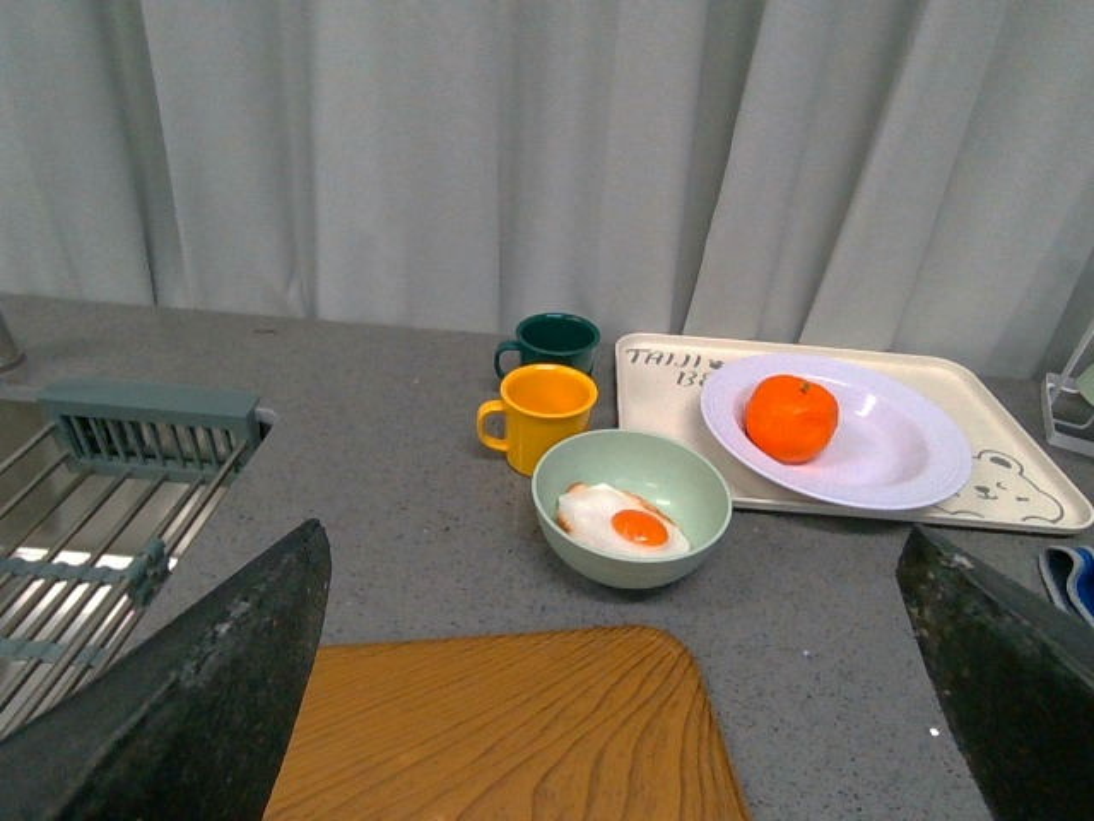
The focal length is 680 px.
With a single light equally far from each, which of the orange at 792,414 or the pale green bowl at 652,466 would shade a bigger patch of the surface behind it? the pale green bowl
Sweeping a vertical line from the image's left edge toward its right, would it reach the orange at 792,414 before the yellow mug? no
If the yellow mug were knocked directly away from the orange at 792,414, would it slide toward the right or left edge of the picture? left
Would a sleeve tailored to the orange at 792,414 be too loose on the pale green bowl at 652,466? no
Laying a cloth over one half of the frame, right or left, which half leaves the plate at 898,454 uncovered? left
